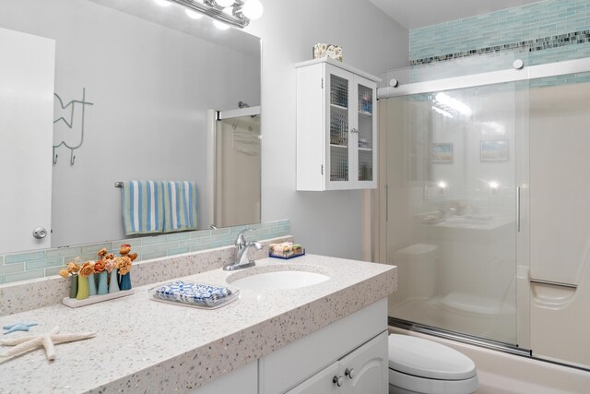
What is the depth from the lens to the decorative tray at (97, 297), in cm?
116.6
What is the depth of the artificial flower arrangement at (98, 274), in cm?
119.9
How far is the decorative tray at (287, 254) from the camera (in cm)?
188.0
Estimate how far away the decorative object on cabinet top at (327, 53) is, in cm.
217.0
